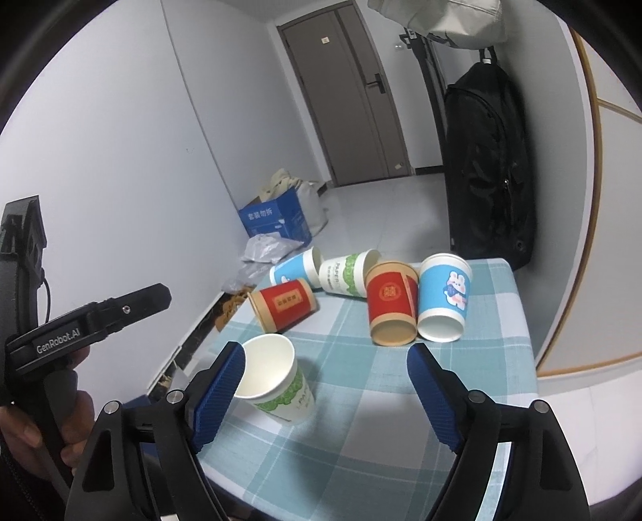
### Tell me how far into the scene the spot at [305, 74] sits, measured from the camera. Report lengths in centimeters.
176

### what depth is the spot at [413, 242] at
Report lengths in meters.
1.17

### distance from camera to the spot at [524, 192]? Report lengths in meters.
0.30

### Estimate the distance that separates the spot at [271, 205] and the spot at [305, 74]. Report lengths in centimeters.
165

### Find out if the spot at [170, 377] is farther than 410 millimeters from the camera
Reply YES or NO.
YES.

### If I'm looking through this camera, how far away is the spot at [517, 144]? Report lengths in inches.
10

